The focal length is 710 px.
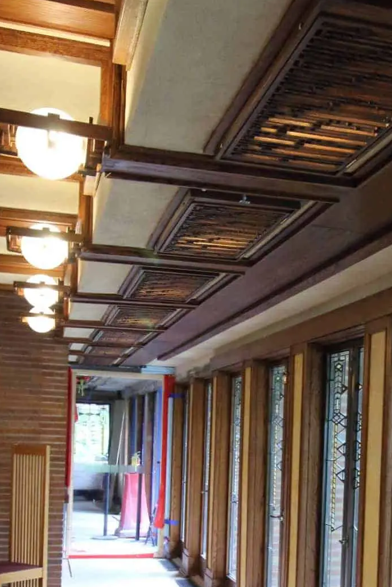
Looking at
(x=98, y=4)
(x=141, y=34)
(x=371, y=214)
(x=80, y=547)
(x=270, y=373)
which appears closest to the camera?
(x=141, y=34)

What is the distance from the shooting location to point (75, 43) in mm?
2260

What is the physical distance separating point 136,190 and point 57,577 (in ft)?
17.8

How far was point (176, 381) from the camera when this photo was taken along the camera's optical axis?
9557 millimetres

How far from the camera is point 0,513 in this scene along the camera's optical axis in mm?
6531

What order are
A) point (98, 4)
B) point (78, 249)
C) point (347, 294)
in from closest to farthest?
1. point (98, 4)
2. point (78, 249)
3. point (347, 294)

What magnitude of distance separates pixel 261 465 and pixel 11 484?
2.11 m

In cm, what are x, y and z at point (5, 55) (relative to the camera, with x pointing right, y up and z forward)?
(-67, 84, 246)

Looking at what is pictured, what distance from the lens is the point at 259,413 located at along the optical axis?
5.95 meters

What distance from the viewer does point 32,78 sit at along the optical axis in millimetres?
2635

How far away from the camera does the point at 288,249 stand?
3.18m

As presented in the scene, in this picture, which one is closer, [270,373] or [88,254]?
[88,254]

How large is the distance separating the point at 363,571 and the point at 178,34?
123 inches

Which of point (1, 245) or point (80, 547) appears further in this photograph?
point (80, 547)

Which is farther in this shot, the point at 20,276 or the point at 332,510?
the point at 20,276

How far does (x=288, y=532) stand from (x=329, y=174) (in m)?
3.47

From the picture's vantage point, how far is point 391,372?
348cm

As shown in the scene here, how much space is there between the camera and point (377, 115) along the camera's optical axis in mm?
1690

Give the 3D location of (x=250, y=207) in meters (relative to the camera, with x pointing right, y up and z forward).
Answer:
(0.19, 0.30, 2.43)

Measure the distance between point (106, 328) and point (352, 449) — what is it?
2216 mm

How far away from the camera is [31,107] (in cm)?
294

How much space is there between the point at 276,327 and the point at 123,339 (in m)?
1.58

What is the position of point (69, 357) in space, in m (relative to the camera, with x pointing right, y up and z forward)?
(-1.60, -0.82, 8.98)
